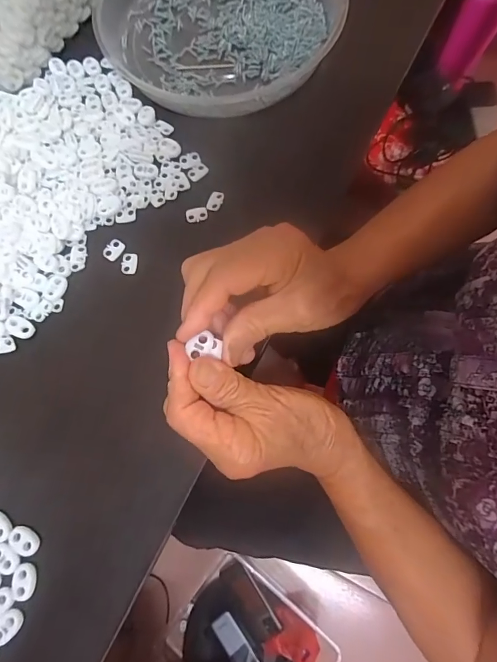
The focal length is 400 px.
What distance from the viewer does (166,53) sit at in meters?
0.403

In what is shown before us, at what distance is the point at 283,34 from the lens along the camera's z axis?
1.292 feet

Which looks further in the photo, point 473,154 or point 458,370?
point 473,154

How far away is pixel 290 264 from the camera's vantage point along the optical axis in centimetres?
22.5

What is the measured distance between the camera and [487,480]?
24.0 centimetres

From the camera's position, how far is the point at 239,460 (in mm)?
219

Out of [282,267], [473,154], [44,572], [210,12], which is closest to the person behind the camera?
[282,267]

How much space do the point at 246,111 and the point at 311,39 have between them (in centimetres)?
10.4

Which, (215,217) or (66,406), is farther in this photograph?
(215,217)

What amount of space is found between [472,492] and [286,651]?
87.6cm

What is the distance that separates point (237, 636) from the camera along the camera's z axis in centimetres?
86.0

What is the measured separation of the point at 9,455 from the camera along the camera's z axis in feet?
0.987

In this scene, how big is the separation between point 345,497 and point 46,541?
0.695ft

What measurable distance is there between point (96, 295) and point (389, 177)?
1.934ft

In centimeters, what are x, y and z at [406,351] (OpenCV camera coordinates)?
(13.8, 1.8, 35.0)

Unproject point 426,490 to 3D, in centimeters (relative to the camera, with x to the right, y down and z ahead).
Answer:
(13.9, 12.5, 31.4)

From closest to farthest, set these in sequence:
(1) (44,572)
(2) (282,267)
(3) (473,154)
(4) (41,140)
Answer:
(2) (282,267), (1) (44,572), (3) (473,154), (4) (41,140)

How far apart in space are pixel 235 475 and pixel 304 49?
1.305ft

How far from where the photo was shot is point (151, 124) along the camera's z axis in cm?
37.7

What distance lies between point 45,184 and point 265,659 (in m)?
1.012

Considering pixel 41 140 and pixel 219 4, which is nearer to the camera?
pixel 41 140

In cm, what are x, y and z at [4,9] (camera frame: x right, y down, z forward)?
(-21.7, -28.6, 35.6)

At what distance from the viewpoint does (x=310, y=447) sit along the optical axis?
0.775 feet
